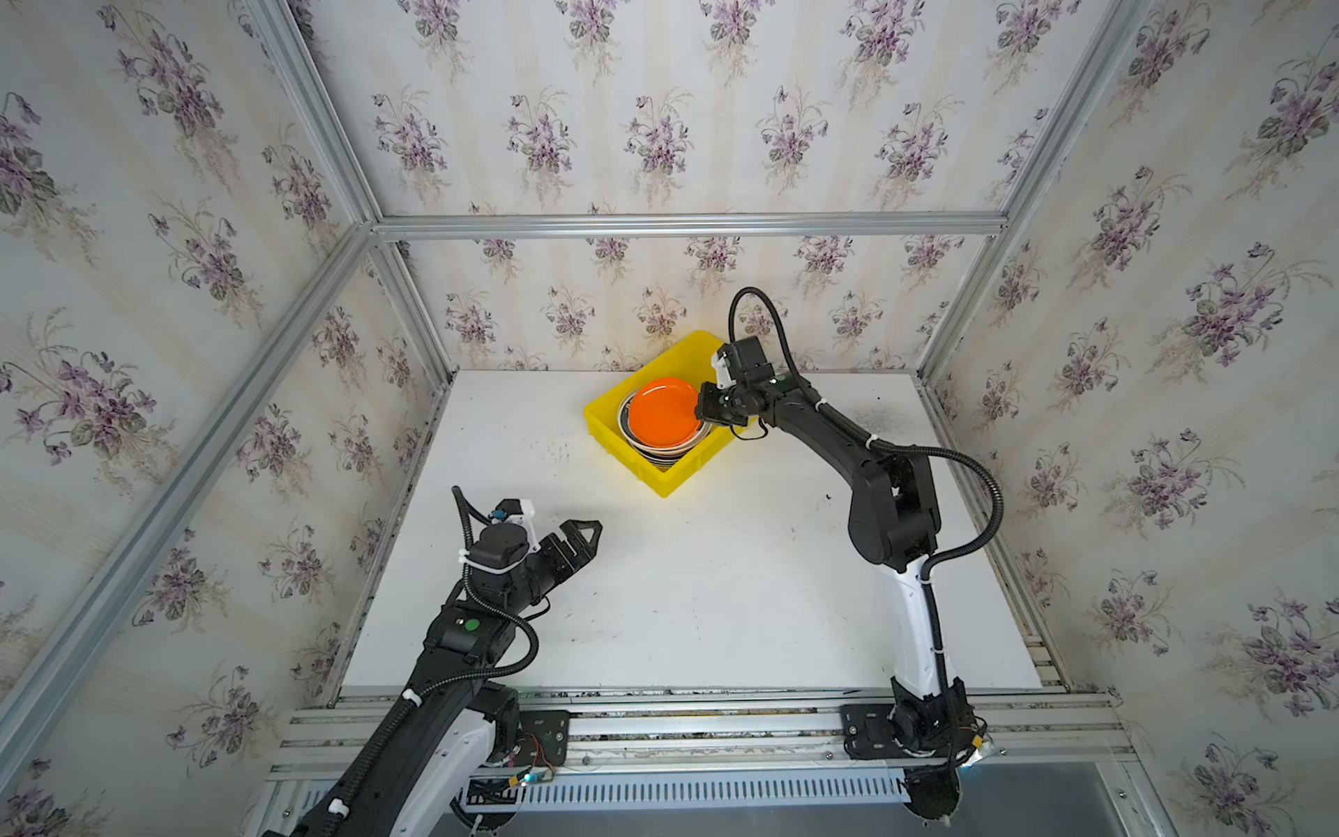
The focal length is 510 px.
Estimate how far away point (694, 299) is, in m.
1.158
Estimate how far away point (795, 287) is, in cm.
114.4
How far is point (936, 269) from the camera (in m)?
1.093
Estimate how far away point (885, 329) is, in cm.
121.7
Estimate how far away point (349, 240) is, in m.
0.893
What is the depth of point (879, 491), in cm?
57.8
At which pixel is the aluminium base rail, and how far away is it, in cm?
(641, 748), 73.8 cm
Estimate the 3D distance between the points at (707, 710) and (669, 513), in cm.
35.1
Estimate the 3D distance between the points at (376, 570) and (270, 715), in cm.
27.2
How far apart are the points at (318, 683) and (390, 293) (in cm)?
72.0
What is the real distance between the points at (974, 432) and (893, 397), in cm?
18.5
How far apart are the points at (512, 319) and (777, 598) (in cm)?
83.8
